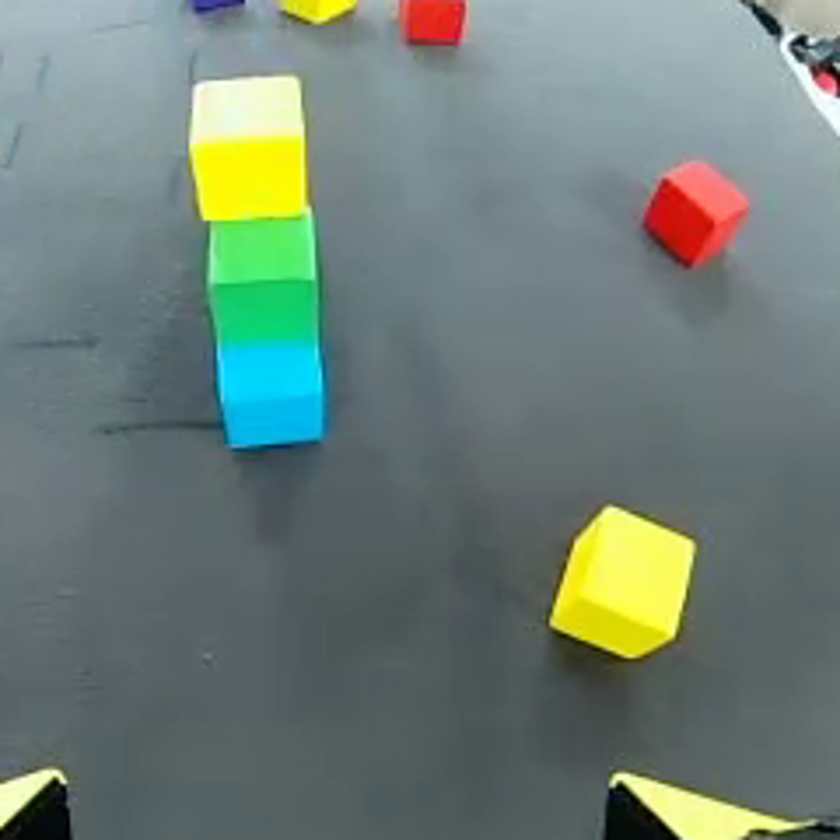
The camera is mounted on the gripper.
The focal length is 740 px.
### If you extend the line from the red cube at x=694, y=218 through the green cube at x=257, y=257 beyond the green cube at x=257, y=257, does it keep heading left or right horizontally?
left

### In a horizontally mirrored copy of this shot, the red cube at x=694, y=218 sits on which side of the green cube at x=257, y=257, right or left?
left

